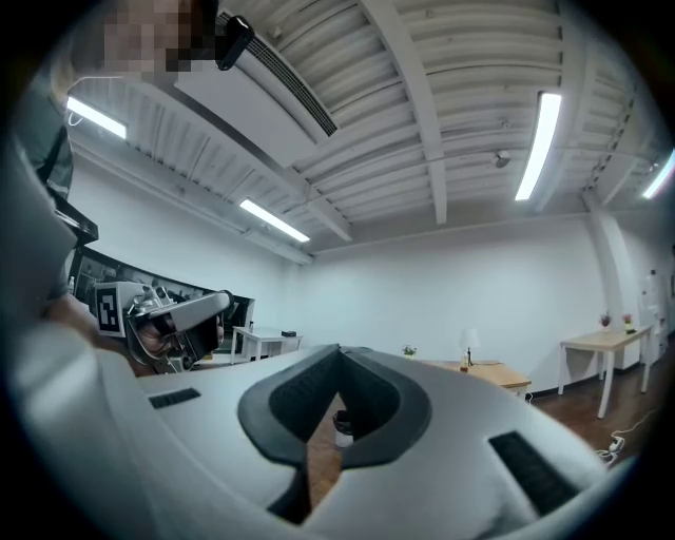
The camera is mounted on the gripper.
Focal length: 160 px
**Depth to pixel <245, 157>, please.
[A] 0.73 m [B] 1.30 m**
[B] 1.30 m

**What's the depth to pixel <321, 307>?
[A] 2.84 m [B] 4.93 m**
[A] 2.84 m

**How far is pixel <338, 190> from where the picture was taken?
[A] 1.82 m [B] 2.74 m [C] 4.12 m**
[A] 1.82 m

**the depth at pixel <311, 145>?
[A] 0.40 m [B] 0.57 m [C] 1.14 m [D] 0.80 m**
[C] 1.14 m

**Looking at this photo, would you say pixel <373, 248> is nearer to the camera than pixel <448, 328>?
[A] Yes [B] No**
[B] No

